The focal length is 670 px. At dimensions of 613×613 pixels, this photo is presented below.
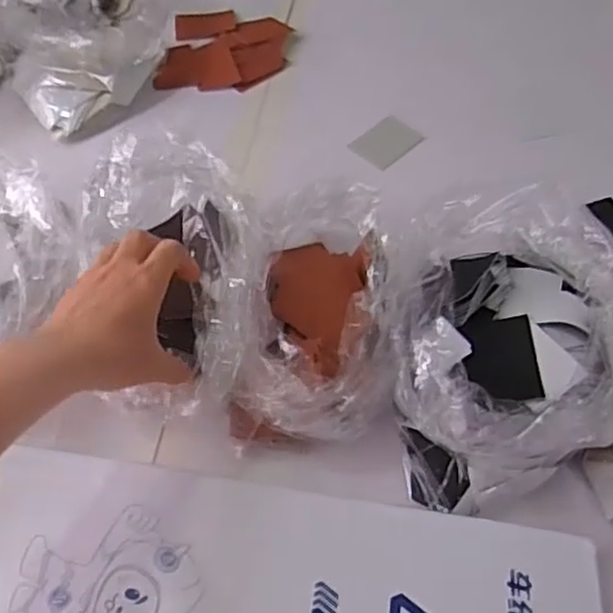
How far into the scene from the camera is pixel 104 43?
2.150ft

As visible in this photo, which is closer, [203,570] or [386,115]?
[203,570]

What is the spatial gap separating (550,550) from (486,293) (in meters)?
0.179

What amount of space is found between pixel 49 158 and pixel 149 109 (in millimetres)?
129

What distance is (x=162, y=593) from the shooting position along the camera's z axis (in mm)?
400

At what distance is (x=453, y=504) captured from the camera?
44.8cm

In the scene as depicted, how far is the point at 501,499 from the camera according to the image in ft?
1.488

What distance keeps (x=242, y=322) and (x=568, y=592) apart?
0.271 m

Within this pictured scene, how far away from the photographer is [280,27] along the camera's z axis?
0.775m

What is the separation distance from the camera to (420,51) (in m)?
0.747

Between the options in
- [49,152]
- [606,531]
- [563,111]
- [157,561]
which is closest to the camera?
[157,561]

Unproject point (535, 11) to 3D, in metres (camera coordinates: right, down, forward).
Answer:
(0.262, -0.337, 0.770)

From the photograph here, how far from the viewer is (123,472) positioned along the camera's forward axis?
444 mm

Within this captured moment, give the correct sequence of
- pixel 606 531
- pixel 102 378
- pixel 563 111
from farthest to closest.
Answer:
pixel 563 111
pixel 606 531
pixel 102 378

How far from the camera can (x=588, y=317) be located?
0.458 metres

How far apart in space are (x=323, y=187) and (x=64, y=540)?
33.5 centimetres

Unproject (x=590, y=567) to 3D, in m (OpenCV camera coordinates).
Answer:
(0.181, 0.166, 0.420)

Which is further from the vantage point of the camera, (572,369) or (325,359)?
(325,359)

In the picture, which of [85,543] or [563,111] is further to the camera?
[563,111]

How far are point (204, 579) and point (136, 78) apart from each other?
50.7 centimetres

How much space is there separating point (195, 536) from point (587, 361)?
28.0 centimetres

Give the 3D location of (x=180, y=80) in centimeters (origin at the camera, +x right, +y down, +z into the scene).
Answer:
(-13.4, -23.9, 71.9)

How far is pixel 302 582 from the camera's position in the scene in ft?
1.341
